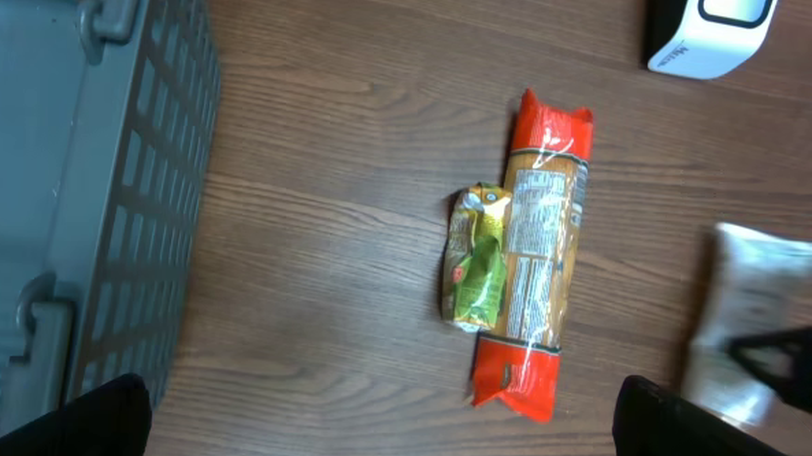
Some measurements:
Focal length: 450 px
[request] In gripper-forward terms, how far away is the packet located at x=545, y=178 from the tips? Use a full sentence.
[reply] The packet located at x=545, y=178 lies ahead of the gripper tips, along the gripper axis, by 329 millimetres.
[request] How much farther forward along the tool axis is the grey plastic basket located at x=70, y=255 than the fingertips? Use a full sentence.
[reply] In the gripper's forward direction, the gap from the tips to the grey plastic basket measures 85 millimetres.
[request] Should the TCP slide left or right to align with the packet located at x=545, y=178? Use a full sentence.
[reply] To line up with the packet located at x=545, y=178, the gripper must shift right.
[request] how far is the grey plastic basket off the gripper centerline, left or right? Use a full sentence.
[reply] The lateral offset of the grey plastic basket from the gripper fingertips is 122 millimetres left.
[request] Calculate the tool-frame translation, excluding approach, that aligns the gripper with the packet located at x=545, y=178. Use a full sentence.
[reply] Aligning the claw with the packet located at x=545, y=178 in the gripper's own frame takes 158 millimetres right and 57 millimetres down.
